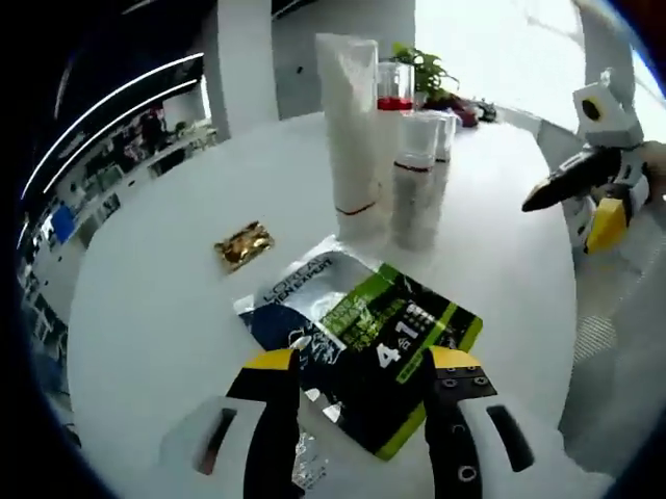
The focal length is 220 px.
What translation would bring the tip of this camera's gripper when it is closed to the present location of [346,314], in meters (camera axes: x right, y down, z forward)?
(-0.004, -0.009, 0.031)

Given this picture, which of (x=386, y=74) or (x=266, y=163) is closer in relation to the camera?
(x=386, y=74)

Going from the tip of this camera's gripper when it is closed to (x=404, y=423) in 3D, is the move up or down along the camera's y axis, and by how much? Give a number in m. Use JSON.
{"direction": "down", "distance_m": 0.047}

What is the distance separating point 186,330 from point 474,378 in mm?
213

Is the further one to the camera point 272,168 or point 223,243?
point 272,168

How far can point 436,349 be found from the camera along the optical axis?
0.103 meters

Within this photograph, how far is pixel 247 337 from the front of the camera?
0.473 feet

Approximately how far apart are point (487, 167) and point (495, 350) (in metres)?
0.388

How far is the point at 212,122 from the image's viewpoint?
6.382ft

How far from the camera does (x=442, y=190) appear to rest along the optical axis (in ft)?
0.589

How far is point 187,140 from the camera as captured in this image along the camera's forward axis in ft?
5.337

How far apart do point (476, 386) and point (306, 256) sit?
174 millimetres

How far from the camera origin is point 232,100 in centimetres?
168.5

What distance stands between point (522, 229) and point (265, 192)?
368mm

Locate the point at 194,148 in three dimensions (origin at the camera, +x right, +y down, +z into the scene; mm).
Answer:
(-2207, -1486, 2150)

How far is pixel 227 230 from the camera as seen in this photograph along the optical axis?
0.807 feet

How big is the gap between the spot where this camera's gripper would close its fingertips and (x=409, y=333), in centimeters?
4.3

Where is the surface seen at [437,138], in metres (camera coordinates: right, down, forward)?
(0.066, -0.094, 0.149)

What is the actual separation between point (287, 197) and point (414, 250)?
0.193m

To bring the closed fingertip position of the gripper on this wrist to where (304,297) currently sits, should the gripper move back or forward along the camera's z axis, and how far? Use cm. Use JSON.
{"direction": "forward", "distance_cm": 4.4}

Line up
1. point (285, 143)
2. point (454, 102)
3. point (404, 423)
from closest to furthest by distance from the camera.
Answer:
point (404, 423) < point (285, 143) < point (454, 102)

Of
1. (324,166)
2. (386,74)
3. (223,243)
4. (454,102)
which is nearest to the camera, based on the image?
(386,74)

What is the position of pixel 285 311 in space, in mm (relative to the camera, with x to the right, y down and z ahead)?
(-53, 42, 159)

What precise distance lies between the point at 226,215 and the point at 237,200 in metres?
0.044

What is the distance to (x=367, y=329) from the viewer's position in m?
0.145

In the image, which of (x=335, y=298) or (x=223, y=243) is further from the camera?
(x=223, y=243)

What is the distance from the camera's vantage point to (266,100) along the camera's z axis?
201.3cm
